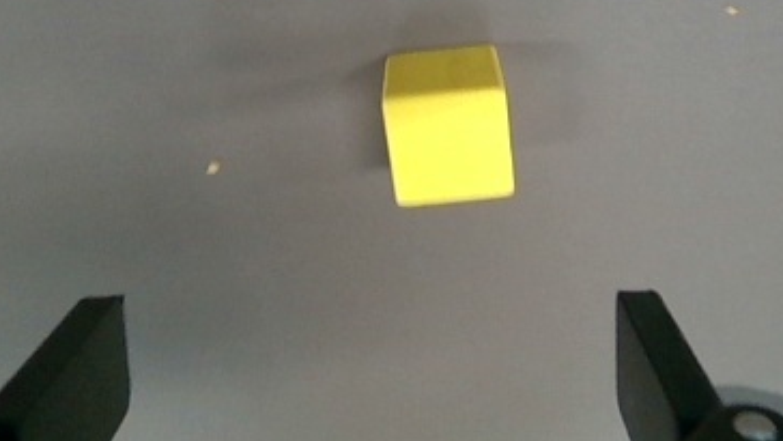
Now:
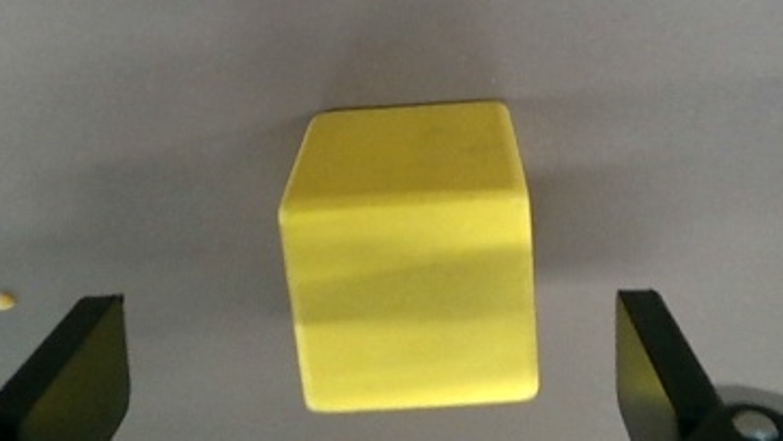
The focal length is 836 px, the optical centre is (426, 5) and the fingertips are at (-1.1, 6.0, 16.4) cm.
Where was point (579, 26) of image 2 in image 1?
[534, 1]
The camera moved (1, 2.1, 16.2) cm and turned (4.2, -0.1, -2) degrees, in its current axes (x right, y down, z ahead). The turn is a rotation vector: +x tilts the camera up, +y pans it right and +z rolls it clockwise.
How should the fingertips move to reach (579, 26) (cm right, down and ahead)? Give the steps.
In image 1: (534, 1)
Lens distortion: small
Corrected for the turn = (534, 1) rotated by (-4.2, 0.1, 2) degrees = (535, 66)
Parallax in x = 535 − 579 = -44 px
Pixels from centre = 535 − 426 = 109 px
Depth = (focal length × move right − pixels from centre × move ahead) ÷ parallax = (836 × 1 − 109 × 16.2) ÷ (-44) = (836 − 1765.8) ÷ (-44) = -929.8 ÷ (-44) = 21.1 cm
Right of the camera = (x − centre x) × depth ÷ focal length = (579 − 426) × 21.1 ÷ 836 = 3.9 cm
Down from the camera = (y − centre y) × depth ÷ focal length = (26 − 5) × 21.1 ÷ 836 = 0.5 cm
Offset = (right, down, depth) − fingertips = (3.9, 0.5, 21.1) − (-1.1, 6.0, 16.4) = (5.0, -5.5, 4.7) cm
Would the fingertips close on that exact spot? no
